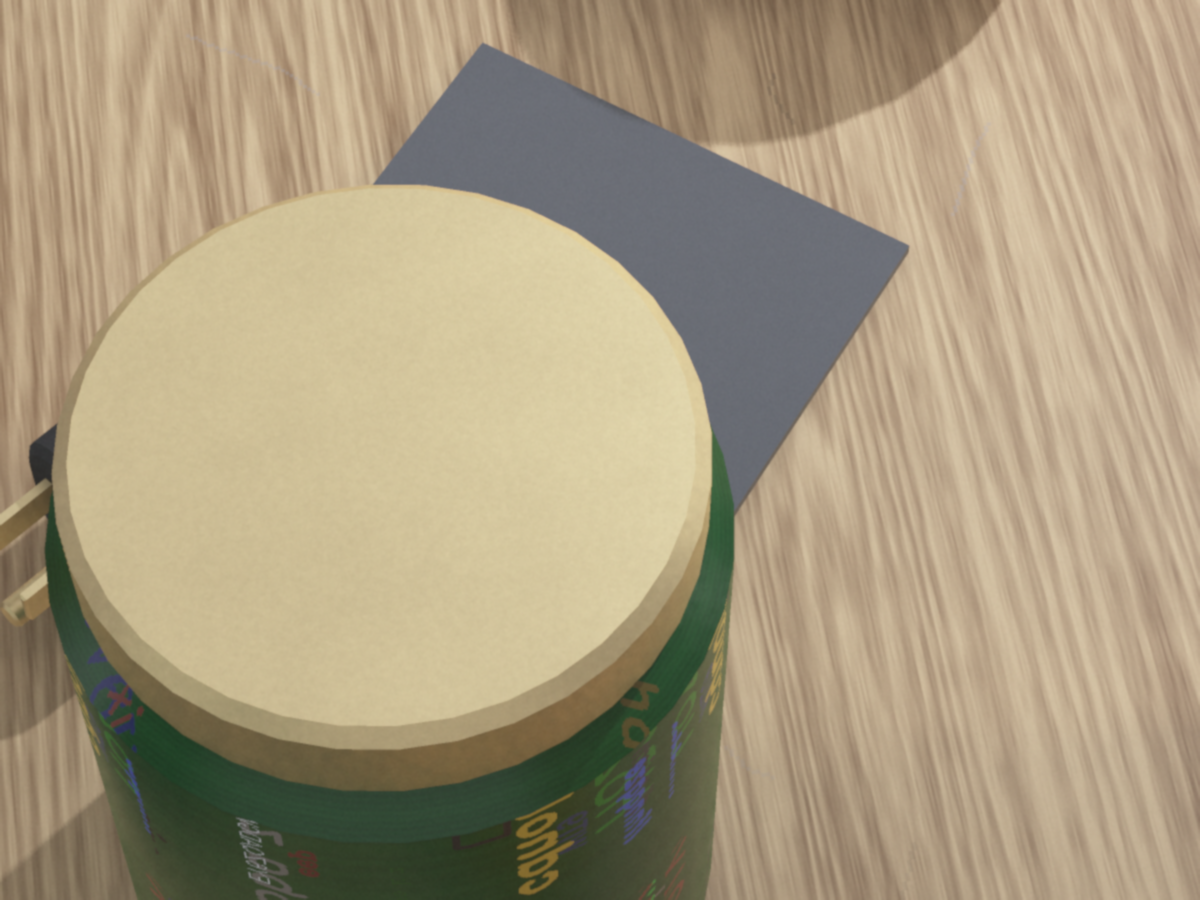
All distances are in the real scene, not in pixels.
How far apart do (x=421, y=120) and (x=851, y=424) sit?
9.5 cm

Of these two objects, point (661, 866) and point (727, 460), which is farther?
point (727, 460)

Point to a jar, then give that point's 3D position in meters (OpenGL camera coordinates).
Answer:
(396,563), at (-0.024, -0.013, -0.383)

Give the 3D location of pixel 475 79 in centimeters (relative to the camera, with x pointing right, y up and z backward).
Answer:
(-2.2, 6.4, -56.8)

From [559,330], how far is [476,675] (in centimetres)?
4.8

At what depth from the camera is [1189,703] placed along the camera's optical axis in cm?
50.8

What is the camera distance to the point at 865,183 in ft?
1.834

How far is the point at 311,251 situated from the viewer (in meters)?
0.405

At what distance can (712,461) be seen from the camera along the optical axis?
411 mm

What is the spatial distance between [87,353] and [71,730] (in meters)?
0.121

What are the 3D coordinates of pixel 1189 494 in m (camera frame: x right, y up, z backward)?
(0.095, -0.007, -0.527)

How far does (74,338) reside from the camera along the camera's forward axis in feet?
1.779

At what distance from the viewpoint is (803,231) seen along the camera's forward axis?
551mm

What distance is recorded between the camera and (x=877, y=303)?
0.546 meters

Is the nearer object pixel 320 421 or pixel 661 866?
pixel 320 421

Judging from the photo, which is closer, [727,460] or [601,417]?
[601,417]

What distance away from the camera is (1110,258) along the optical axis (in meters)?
0.551

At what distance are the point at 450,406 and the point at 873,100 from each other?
7.65 inches
